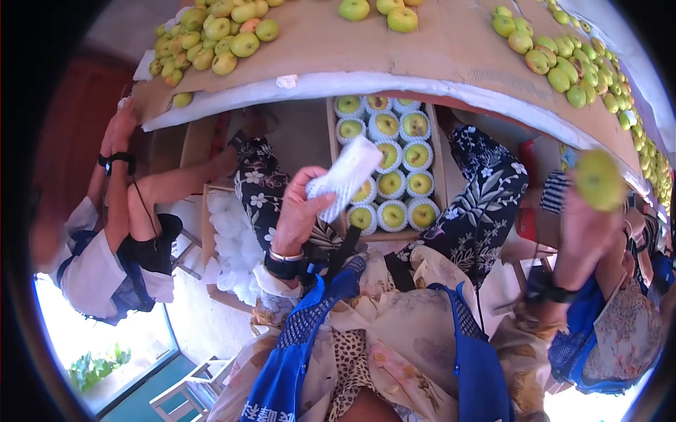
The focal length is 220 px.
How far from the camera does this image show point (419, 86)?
0.32 m

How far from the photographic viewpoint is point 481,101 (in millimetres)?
313

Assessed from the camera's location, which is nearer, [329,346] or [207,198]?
[329,346]

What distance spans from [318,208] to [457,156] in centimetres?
44.5

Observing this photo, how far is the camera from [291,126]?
0.75 metres

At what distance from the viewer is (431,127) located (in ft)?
1.69

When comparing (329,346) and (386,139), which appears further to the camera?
(386,139)

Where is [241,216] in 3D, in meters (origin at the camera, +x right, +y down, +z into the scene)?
(-0.371, -0.004, 0.613)

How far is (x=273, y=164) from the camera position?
528 mm

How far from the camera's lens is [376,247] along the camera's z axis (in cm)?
76.7

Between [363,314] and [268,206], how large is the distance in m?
0.33

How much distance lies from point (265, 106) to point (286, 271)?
0.75 m

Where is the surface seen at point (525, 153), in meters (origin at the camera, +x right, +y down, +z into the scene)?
(0.644, -0.251, 0.623)

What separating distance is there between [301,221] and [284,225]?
0.03 meters

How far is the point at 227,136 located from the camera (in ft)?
2.59

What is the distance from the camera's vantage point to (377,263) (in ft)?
1.26

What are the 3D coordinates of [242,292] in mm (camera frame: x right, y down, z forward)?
(-348, 223, 555)

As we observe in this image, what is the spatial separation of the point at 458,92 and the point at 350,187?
0.26m

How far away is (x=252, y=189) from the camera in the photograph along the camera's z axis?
17.72 inches

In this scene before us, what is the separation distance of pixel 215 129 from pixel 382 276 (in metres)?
0.83
